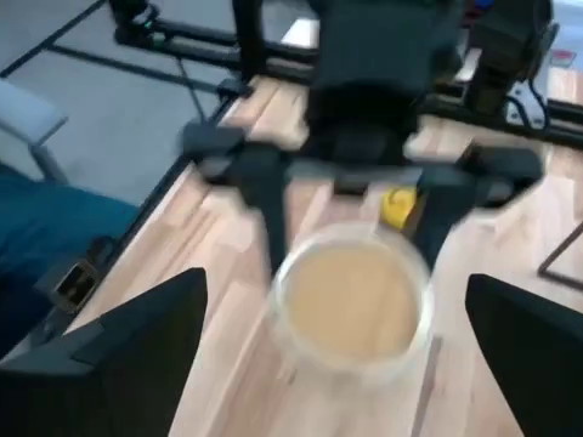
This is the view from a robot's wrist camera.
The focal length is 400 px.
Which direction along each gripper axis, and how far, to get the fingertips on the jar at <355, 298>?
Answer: right: 0.4 inches, down: 0.9 inches, forward: 1.2 inches
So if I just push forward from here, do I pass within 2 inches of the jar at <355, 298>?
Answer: yes
